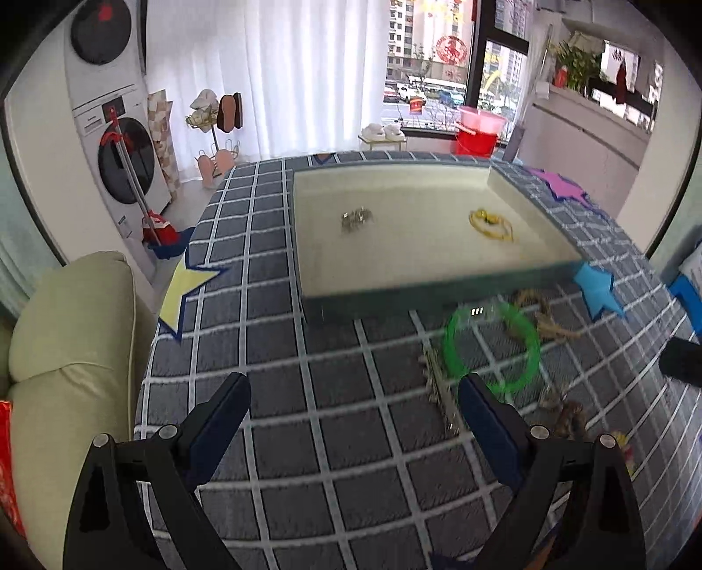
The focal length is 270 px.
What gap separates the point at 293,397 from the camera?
6.30 inches

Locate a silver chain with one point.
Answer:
[356, 217]

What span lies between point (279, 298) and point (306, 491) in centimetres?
14.4

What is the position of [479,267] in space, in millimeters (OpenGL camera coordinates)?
(117, 31, -233)

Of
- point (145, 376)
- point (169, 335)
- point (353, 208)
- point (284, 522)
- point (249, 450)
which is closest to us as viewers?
point (284, 522)

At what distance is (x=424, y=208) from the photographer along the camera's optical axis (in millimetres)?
295

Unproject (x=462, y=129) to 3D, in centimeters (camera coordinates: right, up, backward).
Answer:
(76.2, 119.3, -151.1)

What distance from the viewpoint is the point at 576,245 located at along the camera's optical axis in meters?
0.22

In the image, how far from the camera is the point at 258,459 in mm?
133

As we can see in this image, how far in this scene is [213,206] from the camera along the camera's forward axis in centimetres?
30.2

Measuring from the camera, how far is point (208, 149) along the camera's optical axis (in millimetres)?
1451

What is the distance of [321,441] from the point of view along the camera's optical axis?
0.14 meters

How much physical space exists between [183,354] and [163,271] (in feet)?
3.73

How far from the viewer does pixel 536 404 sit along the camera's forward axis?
0.15 meters

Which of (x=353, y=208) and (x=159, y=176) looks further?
(x=159, y=176)

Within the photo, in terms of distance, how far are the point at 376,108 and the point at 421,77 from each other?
475 mm

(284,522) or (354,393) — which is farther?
(354,393)

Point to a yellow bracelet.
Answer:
[491,223]

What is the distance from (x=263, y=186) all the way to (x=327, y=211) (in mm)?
124
